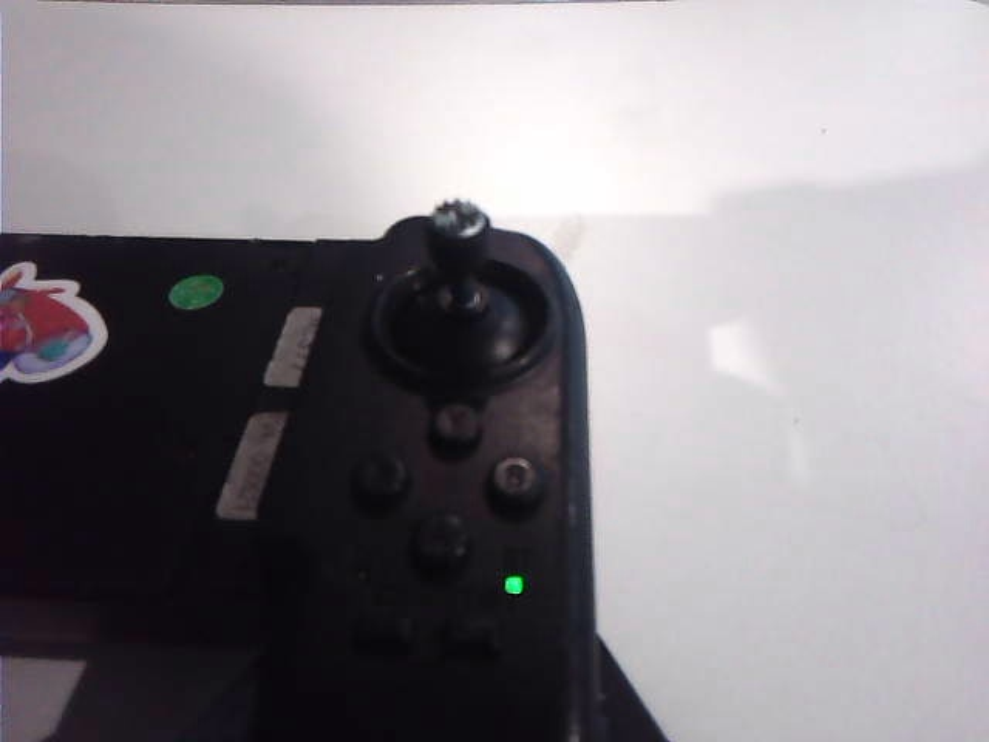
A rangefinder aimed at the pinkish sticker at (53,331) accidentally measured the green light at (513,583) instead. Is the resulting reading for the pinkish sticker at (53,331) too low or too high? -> too low
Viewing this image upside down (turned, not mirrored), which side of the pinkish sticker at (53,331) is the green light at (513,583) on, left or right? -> left
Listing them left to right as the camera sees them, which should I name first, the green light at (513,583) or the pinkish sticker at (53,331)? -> the pinkish sticker
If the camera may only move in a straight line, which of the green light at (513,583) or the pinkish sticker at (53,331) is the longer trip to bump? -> the pinkish sticker
